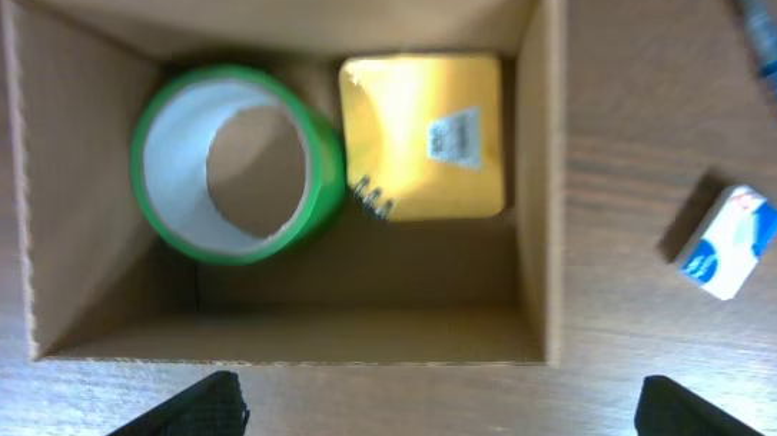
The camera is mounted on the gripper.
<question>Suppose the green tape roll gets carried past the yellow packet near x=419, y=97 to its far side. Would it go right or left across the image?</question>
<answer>Right</answer>
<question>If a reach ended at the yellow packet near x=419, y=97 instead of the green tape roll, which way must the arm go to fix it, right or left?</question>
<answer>Left</answer>
